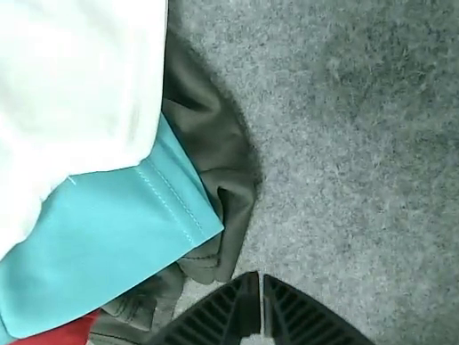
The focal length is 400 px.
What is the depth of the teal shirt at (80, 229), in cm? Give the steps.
True span ≈ 5.3 cm
Edge pixels: (55, 189), (121, 293)
Span in pixels = √((121 − 55)² + (293 − 189)²) = 123 px
Distance from the camera = focal length × true span / span in pixels = 400 × 5.3 / 123 = 17.2 cm
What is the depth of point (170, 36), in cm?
20.9
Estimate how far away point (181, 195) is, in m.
0.186
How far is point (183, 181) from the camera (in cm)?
18.8
